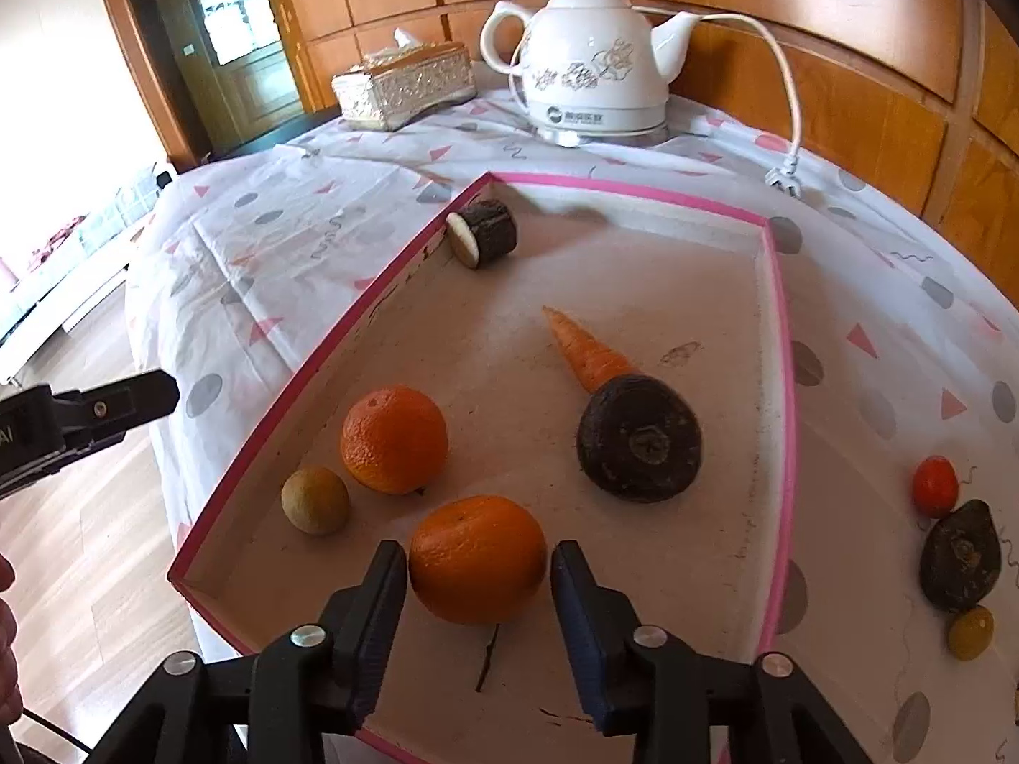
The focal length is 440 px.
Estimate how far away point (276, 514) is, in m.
0.169
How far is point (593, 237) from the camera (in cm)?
24.5
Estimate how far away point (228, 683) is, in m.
0.063
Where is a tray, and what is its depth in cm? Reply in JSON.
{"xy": [672, 277], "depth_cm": 21.7}
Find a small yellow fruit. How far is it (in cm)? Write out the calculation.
Pixel: (313, 498)
Edges: (315, 466), (315, 535)
Span in pixels = 535 - 466 = 69 px
True span: about 2.5 cm
Depth = focal length * true span / span in pixels = 440 * 2.5 / 69 = 15.9 cm
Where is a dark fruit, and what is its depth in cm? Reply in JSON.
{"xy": [637, 440], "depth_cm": 13.7}
